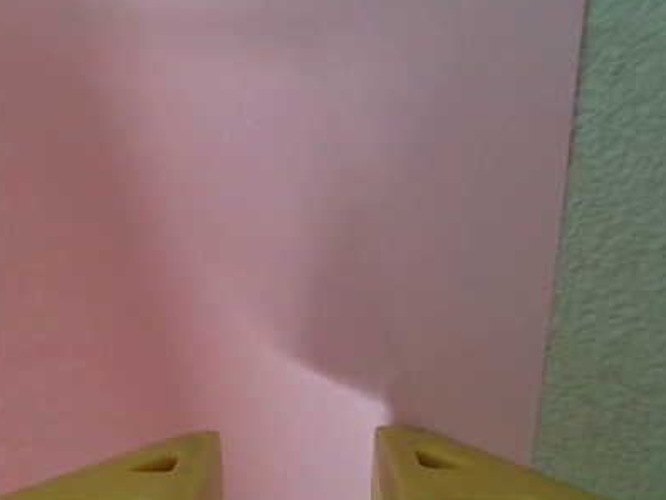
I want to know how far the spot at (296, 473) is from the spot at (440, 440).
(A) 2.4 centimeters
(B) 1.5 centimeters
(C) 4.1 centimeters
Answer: C
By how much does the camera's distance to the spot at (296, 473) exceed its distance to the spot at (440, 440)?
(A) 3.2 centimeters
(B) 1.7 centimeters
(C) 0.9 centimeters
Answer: A
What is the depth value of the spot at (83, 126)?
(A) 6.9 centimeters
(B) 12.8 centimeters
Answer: B
